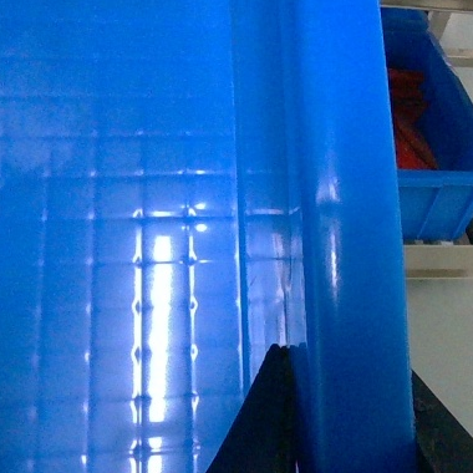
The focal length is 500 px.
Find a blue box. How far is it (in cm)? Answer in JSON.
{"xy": [440, 199], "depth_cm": 85.8}
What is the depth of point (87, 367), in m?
0.22
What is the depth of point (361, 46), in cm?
8.2
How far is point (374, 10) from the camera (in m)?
0.08
